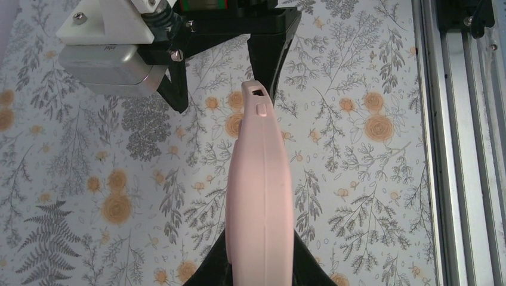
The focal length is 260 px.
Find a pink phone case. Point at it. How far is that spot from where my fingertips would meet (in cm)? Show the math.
Where the fingertips would meet: at (259, 235), depth ≈ 9.5 cm
Pink phone case: at (261, 197), depth ≈ 6.4 cm
Forward = object depth - fingertip depth = 6.4 - 9.5 = -3.1 cm
Right of the fingertips ≈ 0.0 cm
Down from the fingertips ≈ -2.1 cm
Total distance = √(forward² + right² + down²) = √((-3.1)² + 0.0² + (-2.1)²) = 3.7 cm
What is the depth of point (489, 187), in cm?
33.6
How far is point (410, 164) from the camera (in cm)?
35.5
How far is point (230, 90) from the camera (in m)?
0.405
